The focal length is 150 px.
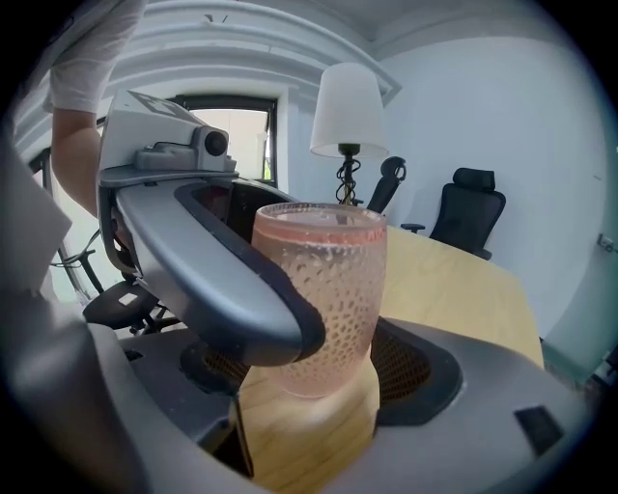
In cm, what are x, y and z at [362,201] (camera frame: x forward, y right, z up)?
(158.9, 61.0, 53.2)

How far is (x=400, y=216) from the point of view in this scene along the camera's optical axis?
1.352 m

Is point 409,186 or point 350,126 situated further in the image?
point 409,186

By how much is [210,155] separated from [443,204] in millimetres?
1436

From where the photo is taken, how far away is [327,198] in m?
1.504

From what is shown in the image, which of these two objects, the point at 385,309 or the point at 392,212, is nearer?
the point at 385,309

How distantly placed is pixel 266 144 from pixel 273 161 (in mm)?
250

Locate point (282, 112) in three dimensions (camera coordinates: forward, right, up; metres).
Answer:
(1.039, -0.245, 1.226)

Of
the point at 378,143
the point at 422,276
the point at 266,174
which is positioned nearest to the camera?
the point at 378,143

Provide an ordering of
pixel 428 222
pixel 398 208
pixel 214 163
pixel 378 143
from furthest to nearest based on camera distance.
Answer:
1. pixel 398 208
2. pixel 428 222
3. pixel 378 143
4. pixel 214 163

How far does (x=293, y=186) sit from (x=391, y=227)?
3.321ft

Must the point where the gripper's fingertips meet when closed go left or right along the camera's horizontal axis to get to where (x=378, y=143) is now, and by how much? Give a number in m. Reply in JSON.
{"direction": "right", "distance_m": 0.118}

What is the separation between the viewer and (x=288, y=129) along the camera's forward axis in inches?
41.27

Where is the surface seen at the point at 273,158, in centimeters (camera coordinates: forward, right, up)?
(132.5, -36.0, 89.5)

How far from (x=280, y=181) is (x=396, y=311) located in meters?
1.444

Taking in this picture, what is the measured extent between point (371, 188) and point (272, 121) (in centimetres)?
127.6

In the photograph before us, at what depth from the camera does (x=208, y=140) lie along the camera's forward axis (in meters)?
0.094

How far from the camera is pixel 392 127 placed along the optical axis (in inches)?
45.01

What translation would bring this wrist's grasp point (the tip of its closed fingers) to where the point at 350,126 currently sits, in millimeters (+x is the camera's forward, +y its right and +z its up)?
(82, 71, 243)

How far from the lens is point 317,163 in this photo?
1.313m

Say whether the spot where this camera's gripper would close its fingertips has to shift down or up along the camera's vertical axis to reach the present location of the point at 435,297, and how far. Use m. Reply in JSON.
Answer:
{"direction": "down", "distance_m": 0.024}

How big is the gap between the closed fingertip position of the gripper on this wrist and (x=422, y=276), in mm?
244

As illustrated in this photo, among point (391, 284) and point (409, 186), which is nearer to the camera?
point (391, 284)

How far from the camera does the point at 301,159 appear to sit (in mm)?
1225

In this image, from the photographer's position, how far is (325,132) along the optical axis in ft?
0.676

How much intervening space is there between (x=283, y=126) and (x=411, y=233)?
1.351m

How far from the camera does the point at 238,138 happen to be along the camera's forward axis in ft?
3.952
